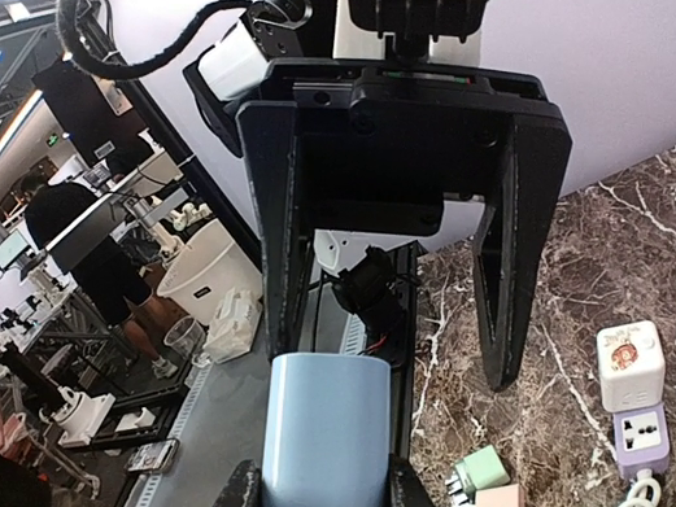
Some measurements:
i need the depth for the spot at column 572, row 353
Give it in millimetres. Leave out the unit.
452

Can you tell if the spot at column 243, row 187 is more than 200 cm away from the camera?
no

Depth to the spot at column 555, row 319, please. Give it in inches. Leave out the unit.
19.9

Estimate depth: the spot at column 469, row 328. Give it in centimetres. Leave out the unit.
58.2

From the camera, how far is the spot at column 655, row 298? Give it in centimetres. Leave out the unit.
42.8

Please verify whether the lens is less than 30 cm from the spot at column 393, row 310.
no

